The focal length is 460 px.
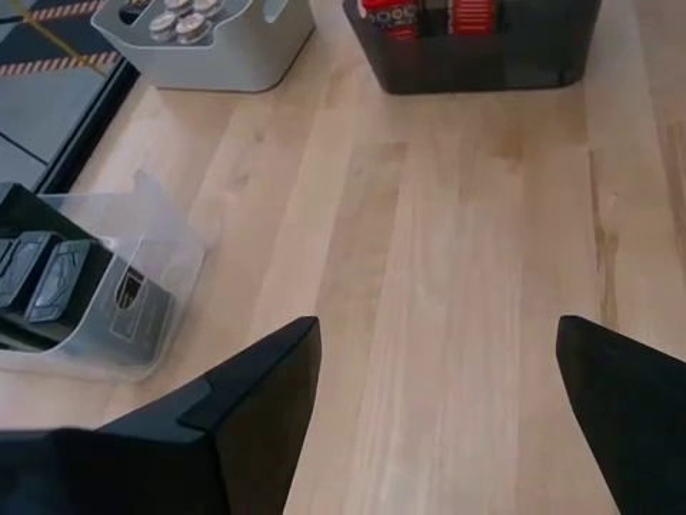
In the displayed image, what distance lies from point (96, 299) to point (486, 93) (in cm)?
32.9

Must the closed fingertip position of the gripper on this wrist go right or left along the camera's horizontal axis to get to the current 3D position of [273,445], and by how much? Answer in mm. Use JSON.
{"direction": "left", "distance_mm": 34}

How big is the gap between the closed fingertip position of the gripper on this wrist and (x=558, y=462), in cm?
17.6

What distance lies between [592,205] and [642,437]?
0.884 ft

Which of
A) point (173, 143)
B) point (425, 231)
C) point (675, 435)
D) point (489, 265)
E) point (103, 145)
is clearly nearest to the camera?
point (675, 435)

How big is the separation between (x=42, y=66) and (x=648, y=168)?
319.5 centimetres

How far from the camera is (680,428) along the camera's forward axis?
60 mm

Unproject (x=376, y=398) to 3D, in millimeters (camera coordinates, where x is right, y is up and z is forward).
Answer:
(21, -86, 282)

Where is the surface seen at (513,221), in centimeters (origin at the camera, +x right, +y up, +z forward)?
(12.0, 2.5, 31.3)

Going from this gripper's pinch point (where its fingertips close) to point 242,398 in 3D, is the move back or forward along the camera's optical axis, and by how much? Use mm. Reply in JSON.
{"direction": "back", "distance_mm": 38}

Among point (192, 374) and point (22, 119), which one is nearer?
point (192, 374)

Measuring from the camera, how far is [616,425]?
76 mm

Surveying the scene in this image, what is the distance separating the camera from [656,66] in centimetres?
34.2

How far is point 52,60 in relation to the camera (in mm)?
2711

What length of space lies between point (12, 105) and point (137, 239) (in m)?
2.85

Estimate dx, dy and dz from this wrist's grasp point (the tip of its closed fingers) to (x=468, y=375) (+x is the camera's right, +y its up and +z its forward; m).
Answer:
(0.053, -0.050, 0.163)

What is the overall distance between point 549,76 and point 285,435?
0.37 meters

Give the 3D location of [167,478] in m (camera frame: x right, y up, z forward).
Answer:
(-0.019, -0.024, 0.053)

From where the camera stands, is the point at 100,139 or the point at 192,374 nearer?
the point at 192,374

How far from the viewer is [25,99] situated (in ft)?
8.43

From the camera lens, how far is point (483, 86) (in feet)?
1.24

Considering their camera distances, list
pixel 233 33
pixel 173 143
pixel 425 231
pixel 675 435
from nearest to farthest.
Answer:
pixel 675 435, pixel 425 231, pixel 233 33, pixel 173 143

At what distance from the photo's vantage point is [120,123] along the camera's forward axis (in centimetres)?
53.6

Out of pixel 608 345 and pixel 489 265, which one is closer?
pixel 608 345

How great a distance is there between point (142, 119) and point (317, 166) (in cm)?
24.2

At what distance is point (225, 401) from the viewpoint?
0.07 m

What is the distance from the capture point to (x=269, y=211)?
1.288ft
